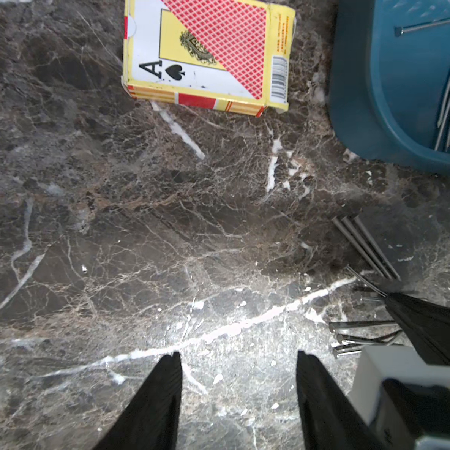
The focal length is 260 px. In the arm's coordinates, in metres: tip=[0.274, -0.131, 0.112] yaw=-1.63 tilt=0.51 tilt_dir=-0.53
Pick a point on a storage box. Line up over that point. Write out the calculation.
Storage box: pixel (368, 79)
Going straight down, the gripper lands at: (208, 291)
Error right in the picture ≈ 0.081 m
Error up in the picture ≈ 0.123 m
Picture right, in the arm's axes = (cos(yaw), sin(yaw)) = (cos(-1.63), sin(-1.63)) = (-0.059, -0.998)
Picture up, in the arm's axes = (-sin(yaw), cos(yaw)) = (0.998, -0.059)
Move = error right × picture right + error up × picture up = 0.081 × (-0.059, -0.998) + 0.123 × (0.998, -0.059) = (0.118, -0.088) m
Target = tip + move = (0.274, -0.131) + (0.118, -0.088) = (0.392, -0.219) m
Distance to move = √(0.118² + (-0.088)²) = 0.147 m
Lined up to begin with (within 0.02 m)? 0.147 ≥ 0.02, so no
